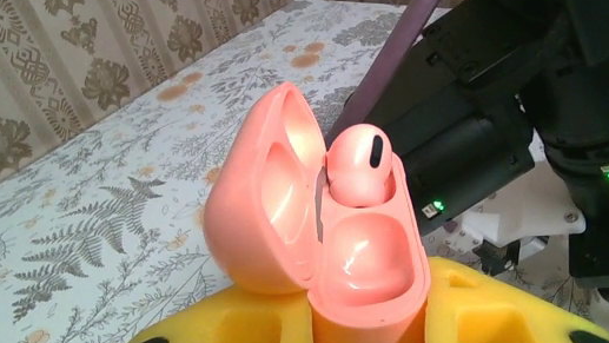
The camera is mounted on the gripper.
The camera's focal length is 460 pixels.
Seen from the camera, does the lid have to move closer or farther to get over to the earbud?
Farther.
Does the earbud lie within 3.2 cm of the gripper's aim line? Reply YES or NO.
YES.
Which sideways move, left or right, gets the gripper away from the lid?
Right.
